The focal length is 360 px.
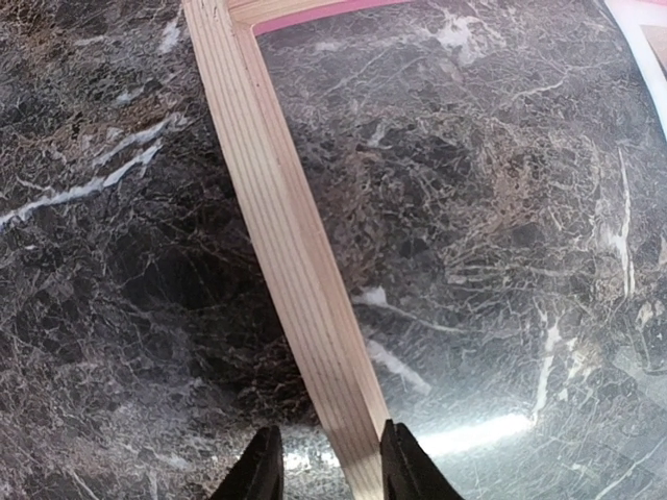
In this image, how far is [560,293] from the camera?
12.3 centimetres

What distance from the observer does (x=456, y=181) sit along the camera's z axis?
12.1cm

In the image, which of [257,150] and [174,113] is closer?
[257,150]

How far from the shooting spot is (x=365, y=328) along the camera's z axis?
0.390ft

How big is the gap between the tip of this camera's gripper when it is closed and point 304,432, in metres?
0.029

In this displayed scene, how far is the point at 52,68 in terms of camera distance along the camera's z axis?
0.113m

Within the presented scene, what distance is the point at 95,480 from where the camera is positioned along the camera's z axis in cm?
11.2

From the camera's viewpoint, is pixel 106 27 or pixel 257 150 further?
pixel 106 27

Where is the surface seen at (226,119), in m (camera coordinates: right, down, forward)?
(-0.028, -0.037, 0.094)

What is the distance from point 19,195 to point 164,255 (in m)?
0.078

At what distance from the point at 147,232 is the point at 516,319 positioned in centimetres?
14.0

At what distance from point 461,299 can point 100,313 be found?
13.2cm

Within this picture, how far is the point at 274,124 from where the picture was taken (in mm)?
114

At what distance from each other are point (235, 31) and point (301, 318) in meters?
0.090

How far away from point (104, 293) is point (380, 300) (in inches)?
3.93

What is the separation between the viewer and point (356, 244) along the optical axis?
11.9 centimetres

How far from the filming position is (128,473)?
113 millimetres

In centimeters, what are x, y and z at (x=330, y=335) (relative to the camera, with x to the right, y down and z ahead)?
(0.2, 2.3, 9.4)

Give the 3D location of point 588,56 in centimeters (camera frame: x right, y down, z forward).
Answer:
(13.2, -9.7, 12.7)

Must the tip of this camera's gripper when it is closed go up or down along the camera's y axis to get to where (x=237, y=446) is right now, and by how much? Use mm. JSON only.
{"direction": "down", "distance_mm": 18}

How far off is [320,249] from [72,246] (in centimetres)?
9.5

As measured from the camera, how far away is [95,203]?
11.4 centimetres

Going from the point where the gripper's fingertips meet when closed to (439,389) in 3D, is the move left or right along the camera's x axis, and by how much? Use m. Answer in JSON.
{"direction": "right", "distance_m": 0.039}

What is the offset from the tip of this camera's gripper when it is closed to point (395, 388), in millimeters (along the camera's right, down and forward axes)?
(23, -6, 27)

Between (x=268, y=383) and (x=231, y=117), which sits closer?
(x=231, y=117)
